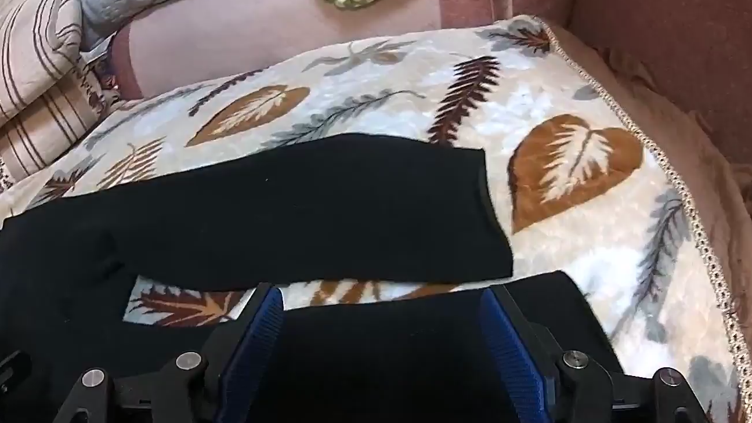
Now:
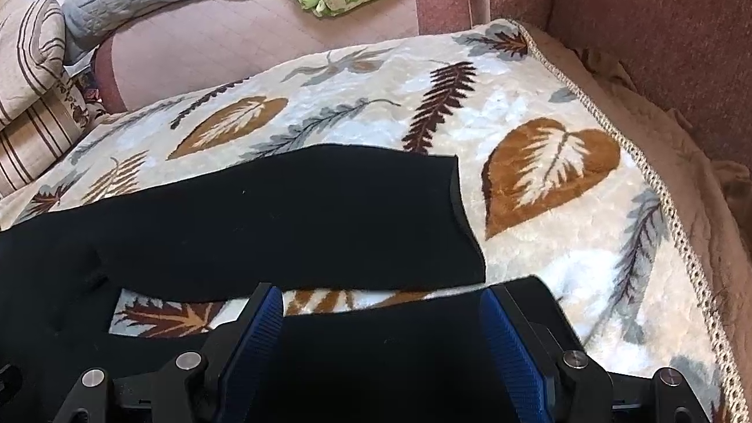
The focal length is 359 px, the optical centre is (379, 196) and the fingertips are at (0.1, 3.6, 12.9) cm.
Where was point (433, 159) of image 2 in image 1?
[460, 152]
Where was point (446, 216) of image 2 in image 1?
[474, 209]
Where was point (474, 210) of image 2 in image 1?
[501, 204]
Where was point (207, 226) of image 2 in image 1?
[229, 212]
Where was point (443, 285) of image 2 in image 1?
[470, 279]
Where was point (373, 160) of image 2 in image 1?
[398, 151]
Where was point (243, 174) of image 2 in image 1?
[264, 163]
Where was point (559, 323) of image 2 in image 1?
[584, 319]
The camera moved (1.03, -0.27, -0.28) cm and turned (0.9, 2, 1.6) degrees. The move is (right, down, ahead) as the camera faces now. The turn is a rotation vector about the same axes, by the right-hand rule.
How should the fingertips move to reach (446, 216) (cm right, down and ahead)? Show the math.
Same point in image 1: (474, 209)
Lens distortion: too large to triangulate
Depth ≈ 23.7 cm
Right of the camera = (x - centre x) * depth / focal length = (446 - 379) * 23.7 / 359 = 4.4 cm
Down from the camera = (y - centre y) * depth / focal length = (216 - 196) * 23.7 / 359 = 1.3 cm
From the fingertips = (right, down, depth) - fingertips = (4.4, 1.3, 23.7) - (0.1, 3.6, 12.9) = (4.3, -2.3, 10.8) cm
Would the fingertips close on that exact spot? no
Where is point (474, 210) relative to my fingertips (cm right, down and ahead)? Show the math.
Same point in image 1: (501, 204)
Lens distortion: too large to triangulate
Depth ≈ 25.6 cm
Right of the camera ≈ 7.0 cm
Down from the camera ≈ 1.1 cm
From the fingertips = (right, down, depth) - fingertips = (7.0, 1.1, 25.6) - (0.1, 3.6, 12.9) = (6.9, -2.5, 12.7) cm
Would the fingertips close on that exact spot? no
